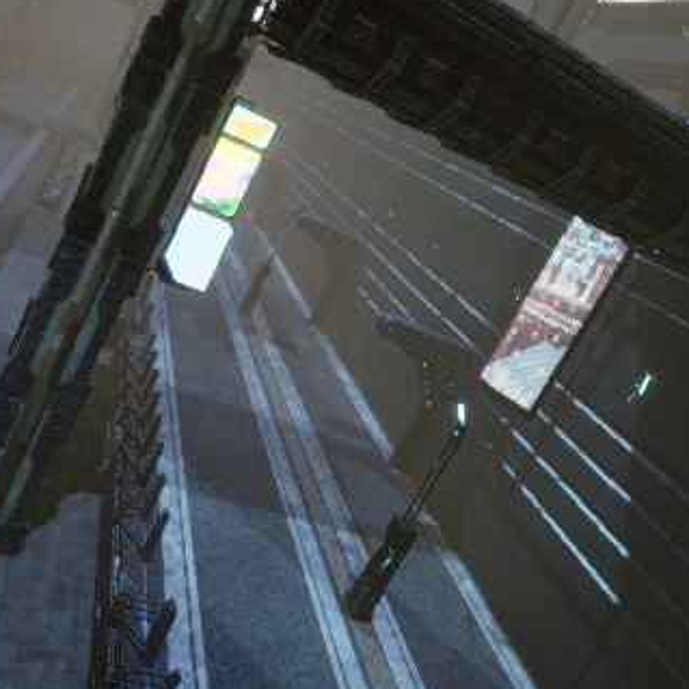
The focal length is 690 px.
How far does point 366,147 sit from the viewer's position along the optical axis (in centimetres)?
3759

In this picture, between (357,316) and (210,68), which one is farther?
(357,316)

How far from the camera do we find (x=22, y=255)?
24.8 m

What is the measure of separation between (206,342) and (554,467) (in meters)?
13.3

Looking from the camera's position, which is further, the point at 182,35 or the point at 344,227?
the point at 344,227

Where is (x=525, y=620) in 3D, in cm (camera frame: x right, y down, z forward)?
(452, 683, 1856)

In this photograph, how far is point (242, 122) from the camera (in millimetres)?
10659

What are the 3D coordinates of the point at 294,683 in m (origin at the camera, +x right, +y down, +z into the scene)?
(-0.97, 6.25, 13.76)

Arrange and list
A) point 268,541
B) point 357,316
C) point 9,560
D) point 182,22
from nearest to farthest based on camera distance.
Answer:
1. point 182,22
2. point 9,560
3. point 268,541
4. point 357,316

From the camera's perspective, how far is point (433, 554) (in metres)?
20.7

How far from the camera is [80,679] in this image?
37.8 ft

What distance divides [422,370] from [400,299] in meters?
6.43

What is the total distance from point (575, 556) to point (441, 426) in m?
7.29

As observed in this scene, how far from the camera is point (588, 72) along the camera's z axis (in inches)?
437

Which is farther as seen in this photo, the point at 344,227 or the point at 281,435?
the point at 344,227

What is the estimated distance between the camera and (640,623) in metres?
15.8

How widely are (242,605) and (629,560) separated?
8.54 m

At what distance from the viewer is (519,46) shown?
10.7 metres

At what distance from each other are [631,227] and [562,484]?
25.0 ft

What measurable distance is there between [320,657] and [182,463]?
605 cm

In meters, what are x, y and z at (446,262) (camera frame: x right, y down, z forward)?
(3.93, -3.34, 27.09)

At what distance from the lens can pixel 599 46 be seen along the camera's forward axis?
41500 mm

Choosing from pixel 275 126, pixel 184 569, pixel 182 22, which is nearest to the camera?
pixel 182 22
